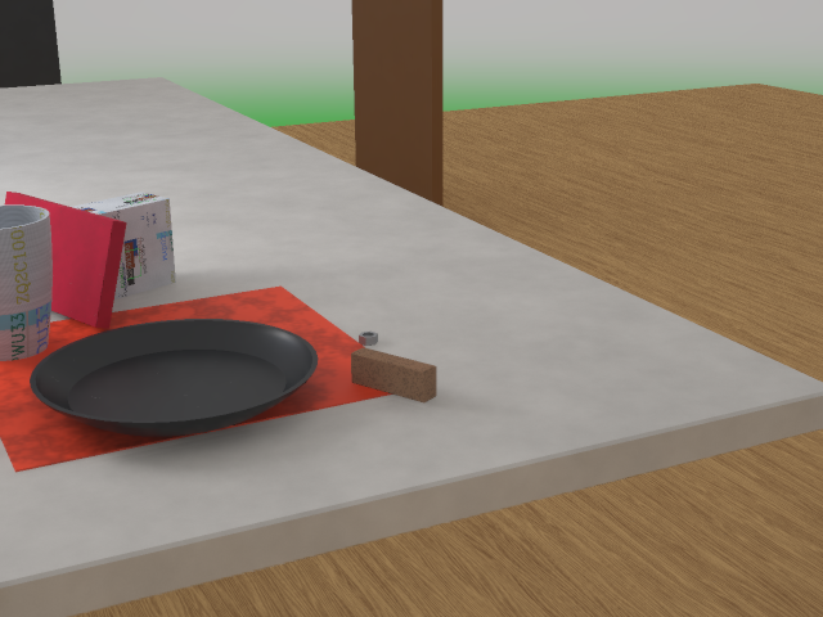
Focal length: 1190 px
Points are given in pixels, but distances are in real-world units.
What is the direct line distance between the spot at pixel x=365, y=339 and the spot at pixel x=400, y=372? 10.6 cm.
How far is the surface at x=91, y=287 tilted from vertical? 17°.
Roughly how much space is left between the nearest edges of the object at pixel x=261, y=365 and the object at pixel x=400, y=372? 2.3 cm.
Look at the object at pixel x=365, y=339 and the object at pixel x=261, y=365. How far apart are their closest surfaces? 6.1 cm.
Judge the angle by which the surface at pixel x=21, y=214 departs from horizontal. 89°.
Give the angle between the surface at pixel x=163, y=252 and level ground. 90°.
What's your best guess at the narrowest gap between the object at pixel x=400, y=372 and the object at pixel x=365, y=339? 6.5 cm.
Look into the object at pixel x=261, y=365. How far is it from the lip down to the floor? 1.6 cm.
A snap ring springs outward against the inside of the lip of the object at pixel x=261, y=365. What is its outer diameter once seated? 18.2 cm.
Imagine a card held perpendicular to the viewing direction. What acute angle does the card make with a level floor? 71°.
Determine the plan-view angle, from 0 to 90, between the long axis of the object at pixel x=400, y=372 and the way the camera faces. 54°.
